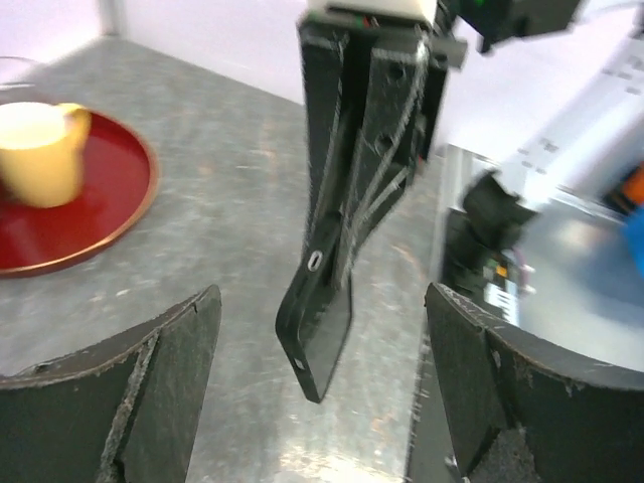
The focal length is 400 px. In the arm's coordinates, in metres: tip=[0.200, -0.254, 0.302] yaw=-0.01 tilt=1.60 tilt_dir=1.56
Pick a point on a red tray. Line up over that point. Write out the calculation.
Red tray: at (52, 238)
Spot straight below the gripper: (265, 466)
Offset right in the picture ≈ -0.271 m
Offset up in the picture ≈ 0.222 m
Picture right, in the arm's axes = (cos(yaw), sin(yaw)) = (cos(-0.01), sin(-0.01)) = (1.000, -0.010)
Picture up, in the arm's axes = (-sin(yaw), cos(yaw)) = (0.010, 1.000)
Move = offset right · picture right + offset up · picture up = -0.271 · (1.000, -0.010) + 0.222 · (0.010, 1.000) = (-0.269, 0.225) m
New position = tip + move = (0.200, -0.254) + (-0.269, 0.225) = (-0.069, -0.029) m
Length of the move = √((-0.269)² + 0.225²) = 0.351 m
Lined up already (within 0.02 m)? 0.351 ≥ 0.02, so no
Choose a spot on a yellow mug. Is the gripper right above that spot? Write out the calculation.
Yellow mug: at (43, 136)
Spot straight below the gripper: (265, 466)
Offset right in the picture ≈ -0.279 m
Offset up in the picture ≈ 0.286 m
Picture right, in the arm's axes = (cos(yaw), sin(yaw)) = (cos(-0.01), sin(-0.01)) = (1.000, -0.010)
Picture up, in the arm's axes = (-sin(yaw), cos(yaw)) = (0.010, 1.000)
Move = offset right · picture right + offset up · picture up = -0.279 · (1.000, -0.010) + 0.286 · (0.010, 1.000) = (-0.276, 0.289) m
New position = tip + move = (0.200, -0.254) + (-0.276, 0.289) = (-0.076, 0.035) m
Length of the move = √((-0.276)² + 0.289²) = 0.400 m
Lined up (within 0.02 m)? 0.400 ≥ 0.02, so no
